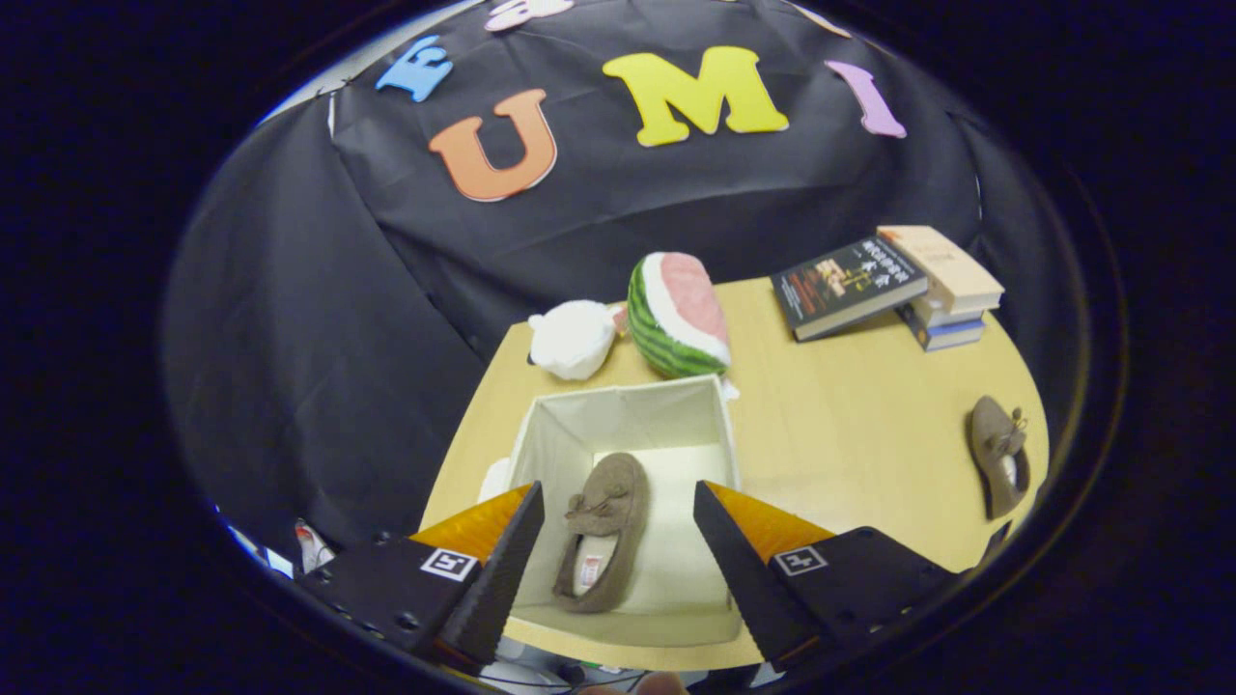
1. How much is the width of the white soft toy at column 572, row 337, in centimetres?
~13.5 cm
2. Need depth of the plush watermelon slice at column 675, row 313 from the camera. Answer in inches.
~16.3 in
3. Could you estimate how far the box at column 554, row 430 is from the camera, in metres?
~0.309 m
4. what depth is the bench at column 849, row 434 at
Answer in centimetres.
~31.2 cm
